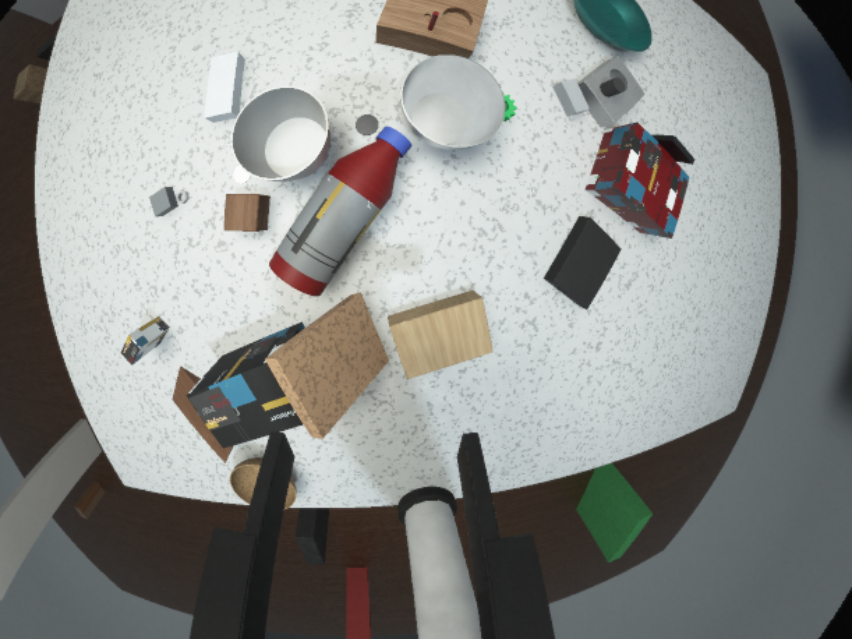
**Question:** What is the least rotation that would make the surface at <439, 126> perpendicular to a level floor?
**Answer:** 90°

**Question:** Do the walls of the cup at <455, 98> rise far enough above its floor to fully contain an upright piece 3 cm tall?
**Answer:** Yes

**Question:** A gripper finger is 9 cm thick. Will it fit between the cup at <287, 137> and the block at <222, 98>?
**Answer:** No

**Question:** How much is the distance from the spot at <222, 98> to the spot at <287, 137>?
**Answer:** 8 cm

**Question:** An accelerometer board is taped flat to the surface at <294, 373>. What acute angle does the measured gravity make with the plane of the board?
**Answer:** 34°

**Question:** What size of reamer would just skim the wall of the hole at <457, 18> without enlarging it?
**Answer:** 3 cm

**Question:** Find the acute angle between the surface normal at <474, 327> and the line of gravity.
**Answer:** 0°

